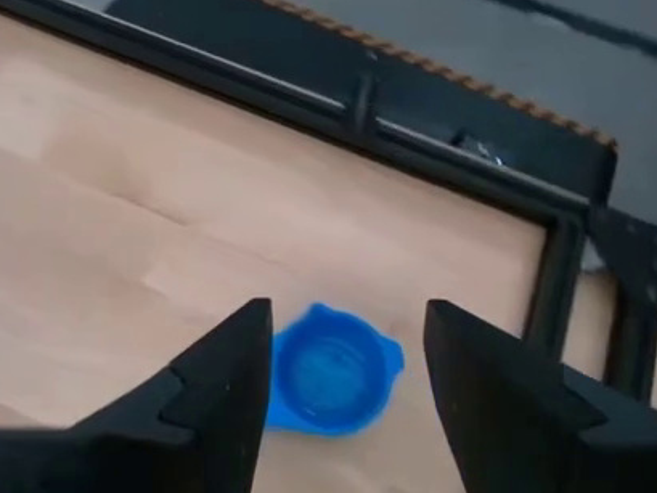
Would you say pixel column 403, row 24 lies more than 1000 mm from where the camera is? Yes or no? yes
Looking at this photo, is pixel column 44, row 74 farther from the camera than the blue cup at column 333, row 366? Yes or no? yes
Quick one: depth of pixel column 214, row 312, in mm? 325 mm or so.
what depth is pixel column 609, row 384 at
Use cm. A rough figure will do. It's roughly 33 cm from the lens.
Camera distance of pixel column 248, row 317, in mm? It's 93 mm away.
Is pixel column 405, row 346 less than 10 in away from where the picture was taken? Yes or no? no
